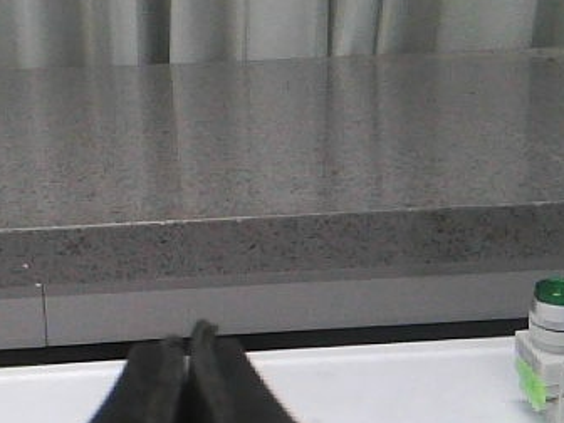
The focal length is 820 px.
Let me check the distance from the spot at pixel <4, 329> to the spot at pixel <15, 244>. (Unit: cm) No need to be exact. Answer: Close to 6 cm.
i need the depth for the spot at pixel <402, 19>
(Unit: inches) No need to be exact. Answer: It's 46 in away.
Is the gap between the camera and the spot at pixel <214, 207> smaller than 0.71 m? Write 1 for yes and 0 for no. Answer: 1
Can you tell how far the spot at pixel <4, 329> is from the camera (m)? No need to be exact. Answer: It's roughly 0.52 m from the lens.
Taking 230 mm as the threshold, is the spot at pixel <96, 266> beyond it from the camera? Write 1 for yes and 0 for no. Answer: 1
